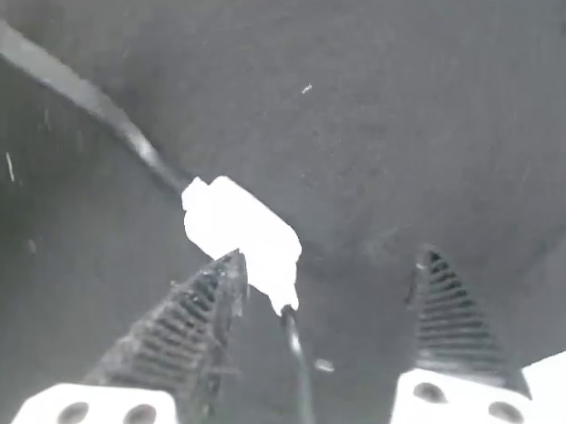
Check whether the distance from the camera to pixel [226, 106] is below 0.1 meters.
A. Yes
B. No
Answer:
B
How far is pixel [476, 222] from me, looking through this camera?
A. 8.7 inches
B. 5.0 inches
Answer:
A
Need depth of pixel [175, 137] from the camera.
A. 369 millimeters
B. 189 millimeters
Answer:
B
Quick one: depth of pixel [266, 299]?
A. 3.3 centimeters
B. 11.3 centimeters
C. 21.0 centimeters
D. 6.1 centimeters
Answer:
C
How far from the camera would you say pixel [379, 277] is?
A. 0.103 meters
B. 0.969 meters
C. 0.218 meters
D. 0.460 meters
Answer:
C
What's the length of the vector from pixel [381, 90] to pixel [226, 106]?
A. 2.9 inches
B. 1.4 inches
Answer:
A
